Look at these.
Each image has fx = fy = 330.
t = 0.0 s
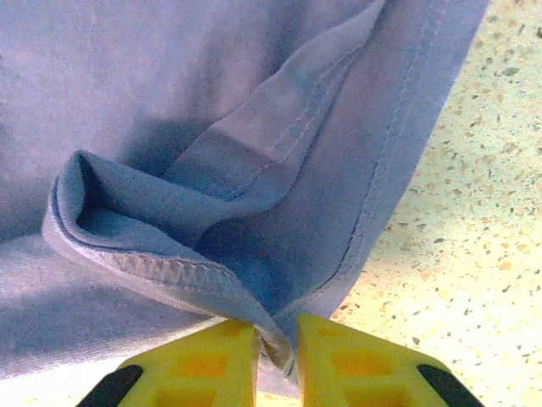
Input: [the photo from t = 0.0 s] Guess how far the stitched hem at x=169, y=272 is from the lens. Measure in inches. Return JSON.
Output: {"value_in": 3.0}
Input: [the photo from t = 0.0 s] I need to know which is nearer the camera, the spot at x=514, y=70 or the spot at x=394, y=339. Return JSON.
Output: {"value": "spot at x=514, y=70"}
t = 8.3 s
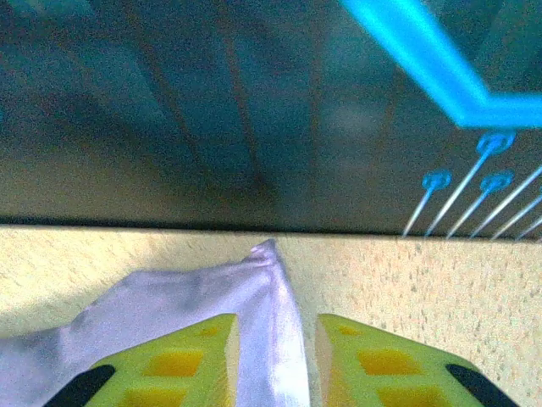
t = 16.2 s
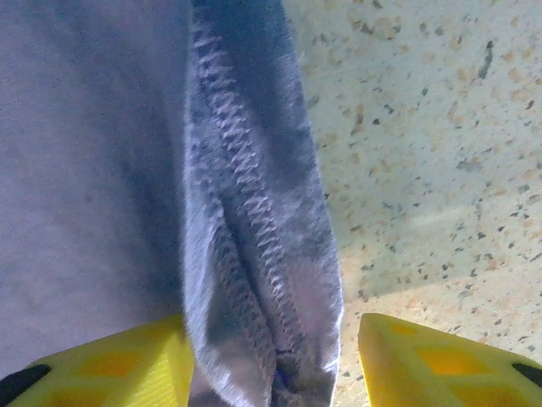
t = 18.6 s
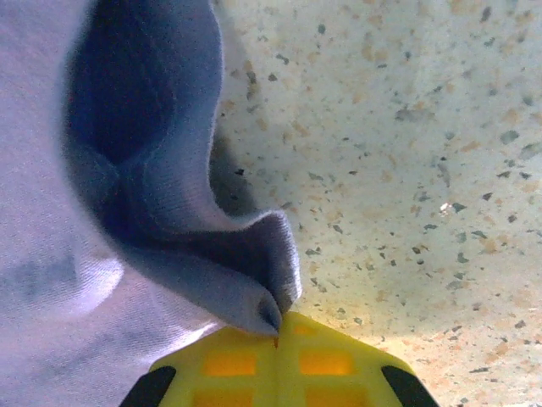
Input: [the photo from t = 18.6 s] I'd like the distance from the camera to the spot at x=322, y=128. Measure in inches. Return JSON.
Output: {"value_in": 2.8}
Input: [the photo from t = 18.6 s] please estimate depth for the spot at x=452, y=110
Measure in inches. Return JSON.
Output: {"value_in": 2.5}
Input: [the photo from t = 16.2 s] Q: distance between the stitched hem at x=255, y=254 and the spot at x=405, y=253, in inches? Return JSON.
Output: {"value_in": 1.7}
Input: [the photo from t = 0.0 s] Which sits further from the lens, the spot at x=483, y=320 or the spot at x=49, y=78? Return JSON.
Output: {"value": "spot at x=483, y=320"}
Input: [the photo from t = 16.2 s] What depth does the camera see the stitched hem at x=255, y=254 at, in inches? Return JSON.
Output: {"value_in": 3.5}
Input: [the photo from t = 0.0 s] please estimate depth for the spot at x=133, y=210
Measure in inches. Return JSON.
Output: {"value_in": 3.4}
